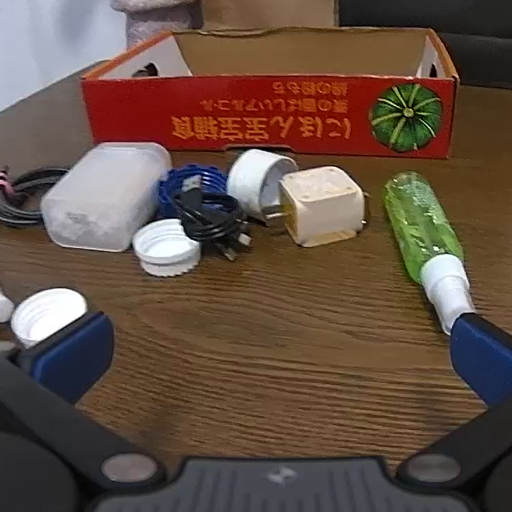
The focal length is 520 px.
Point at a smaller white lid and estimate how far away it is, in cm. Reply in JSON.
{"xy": [168, 245], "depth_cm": 29.1}
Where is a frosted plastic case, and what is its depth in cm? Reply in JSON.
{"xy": [106, 193], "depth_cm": 30.9}
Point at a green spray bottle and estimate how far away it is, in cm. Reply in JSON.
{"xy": [426, 228], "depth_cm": 27.3}
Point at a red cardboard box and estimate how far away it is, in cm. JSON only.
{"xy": [269, 117], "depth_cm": 41.9}
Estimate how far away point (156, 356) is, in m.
0.235
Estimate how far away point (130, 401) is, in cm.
20.9
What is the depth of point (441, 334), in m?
0.238
